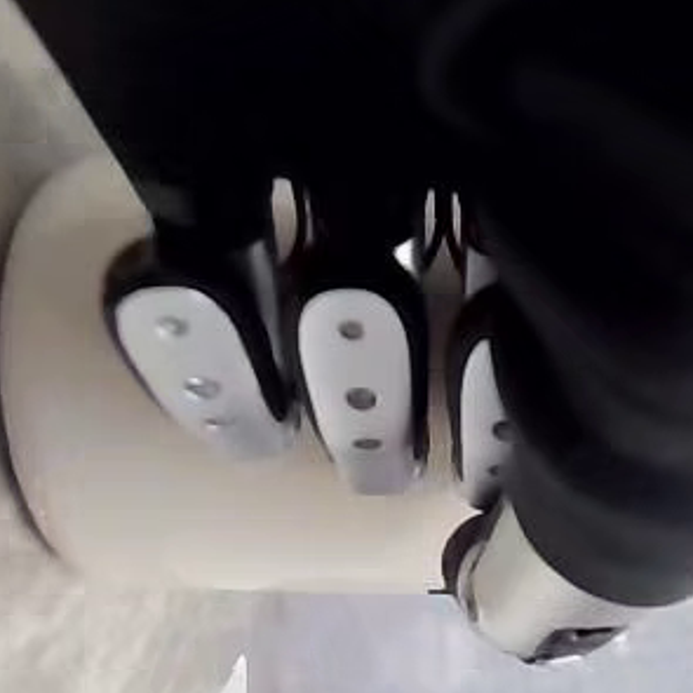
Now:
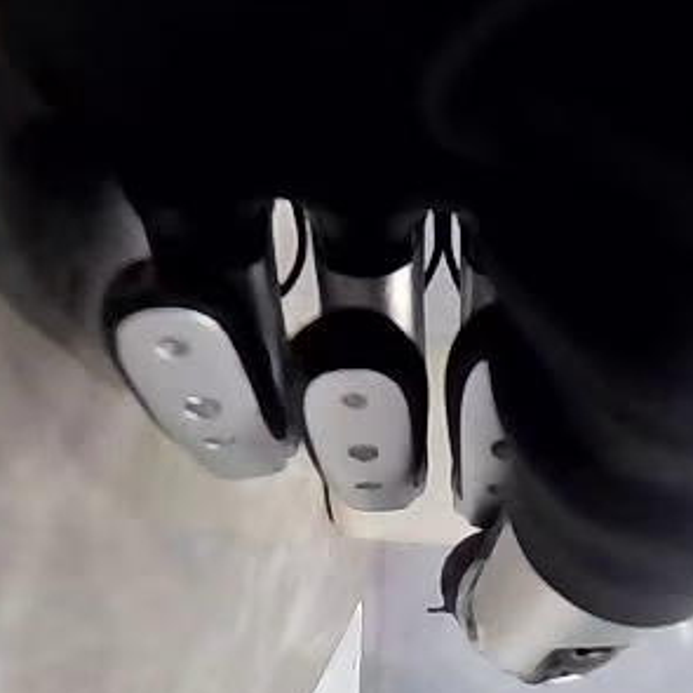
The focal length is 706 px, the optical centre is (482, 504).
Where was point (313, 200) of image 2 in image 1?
on the gripper
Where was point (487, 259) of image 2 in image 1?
on the gripper
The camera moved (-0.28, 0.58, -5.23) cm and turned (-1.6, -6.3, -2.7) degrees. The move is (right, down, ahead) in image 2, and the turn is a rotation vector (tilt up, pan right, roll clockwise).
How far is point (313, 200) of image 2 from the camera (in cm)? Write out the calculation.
In image 1: it moves with the camera, so can't triangulate
Estimated depth: about 7.9 cm
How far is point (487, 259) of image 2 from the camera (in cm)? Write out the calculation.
In image 1: it moves with the camera, so can't triangulate
Estimated depth: about 6.8 cm
